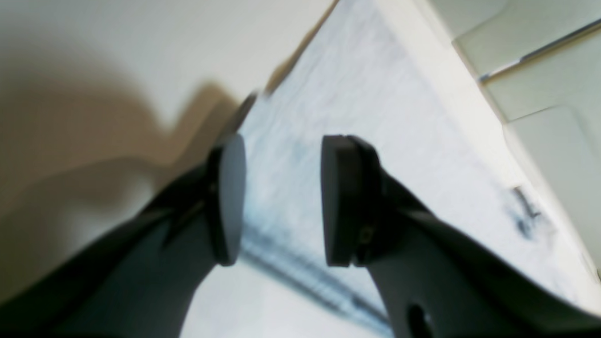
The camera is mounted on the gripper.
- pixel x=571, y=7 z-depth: 52 cm
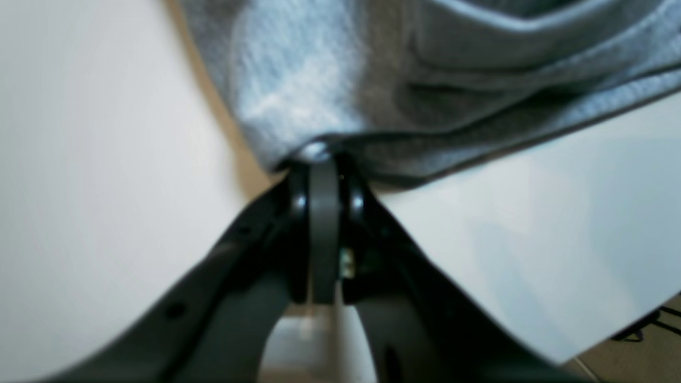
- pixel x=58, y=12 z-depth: 13 cm
